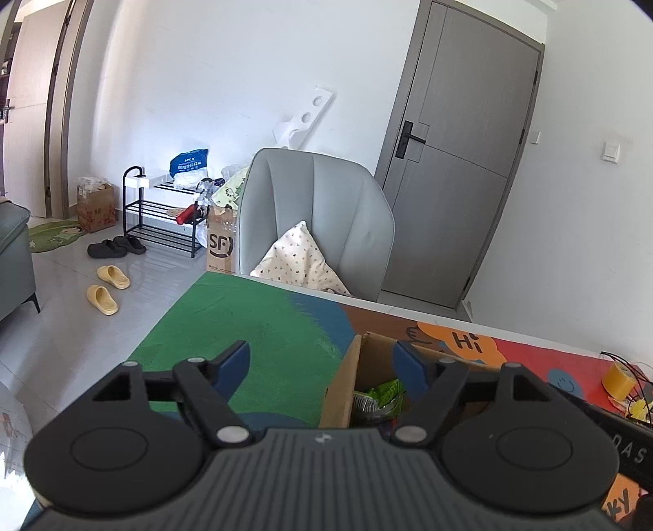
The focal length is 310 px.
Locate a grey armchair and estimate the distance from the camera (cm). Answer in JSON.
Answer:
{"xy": [318, 217], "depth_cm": 85.3}

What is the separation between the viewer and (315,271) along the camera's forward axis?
2.723 feet

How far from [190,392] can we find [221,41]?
208.4cm

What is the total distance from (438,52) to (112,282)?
7.475 ft

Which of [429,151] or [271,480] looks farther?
[429,151]

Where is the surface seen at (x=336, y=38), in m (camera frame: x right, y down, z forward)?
(0.085, -1.358, 1.369)

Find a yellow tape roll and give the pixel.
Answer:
[620,378]

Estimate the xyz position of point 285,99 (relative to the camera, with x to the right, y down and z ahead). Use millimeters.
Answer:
(-215, -1018, 1569)

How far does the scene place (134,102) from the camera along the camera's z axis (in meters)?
1.613

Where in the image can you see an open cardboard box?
(341, 388)

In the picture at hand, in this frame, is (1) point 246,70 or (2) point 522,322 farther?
(1) point 246,70

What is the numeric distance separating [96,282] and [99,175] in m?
1.098

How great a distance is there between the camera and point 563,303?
3.266 feet

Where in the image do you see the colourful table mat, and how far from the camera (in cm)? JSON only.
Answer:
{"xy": [253, 319], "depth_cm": 38.1}

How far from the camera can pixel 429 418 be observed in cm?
6.5

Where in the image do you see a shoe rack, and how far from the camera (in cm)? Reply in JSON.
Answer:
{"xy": [163, 213], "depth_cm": 189.7}

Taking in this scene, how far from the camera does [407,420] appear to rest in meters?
0.065

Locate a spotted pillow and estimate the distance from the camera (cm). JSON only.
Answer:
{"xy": [298, 262], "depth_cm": 77.8}

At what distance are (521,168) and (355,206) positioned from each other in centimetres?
137.5

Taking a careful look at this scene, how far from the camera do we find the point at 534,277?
4.107ft

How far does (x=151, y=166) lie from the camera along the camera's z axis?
181.9cm

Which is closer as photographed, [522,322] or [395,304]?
[522,322]

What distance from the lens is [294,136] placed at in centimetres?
154.8
